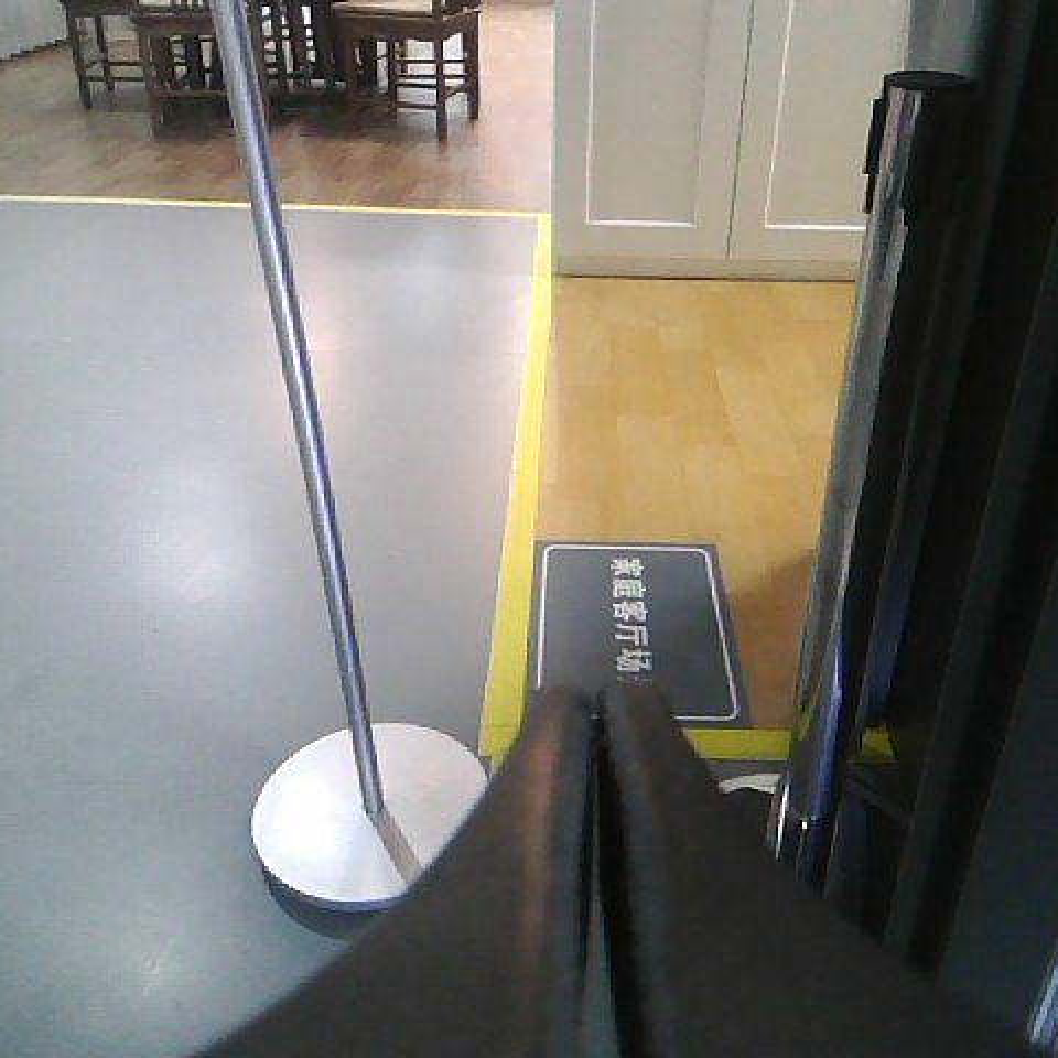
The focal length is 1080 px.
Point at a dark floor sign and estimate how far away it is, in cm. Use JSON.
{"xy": [624, 611], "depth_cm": 165.2}
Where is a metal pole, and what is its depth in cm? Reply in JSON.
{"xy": [305, 419], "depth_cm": 99.3}
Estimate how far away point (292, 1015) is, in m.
0.06
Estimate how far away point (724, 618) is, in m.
1.64
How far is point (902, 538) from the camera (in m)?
1.17
